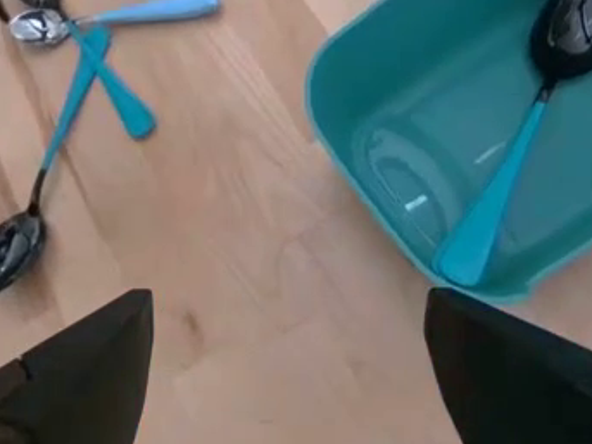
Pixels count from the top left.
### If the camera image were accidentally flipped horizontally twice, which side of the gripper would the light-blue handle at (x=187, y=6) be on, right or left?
Left.

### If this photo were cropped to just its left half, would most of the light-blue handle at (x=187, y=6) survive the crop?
Yes.

